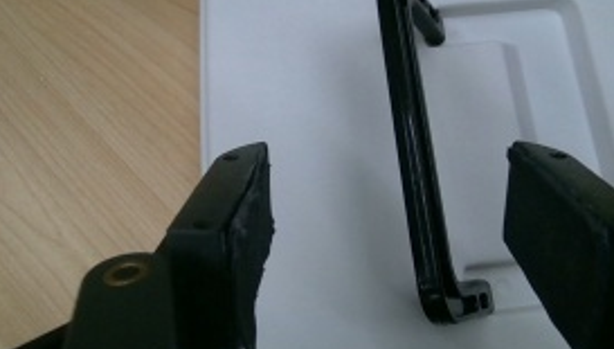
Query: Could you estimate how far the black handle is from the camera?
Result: 126 millimeters
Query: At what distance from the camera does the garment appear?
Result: The camera can't see the garment from here.
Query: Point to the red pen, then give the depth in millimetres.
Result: There isn't a red pen in this view.
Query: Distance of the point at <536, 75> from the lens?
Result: 173 millimeters
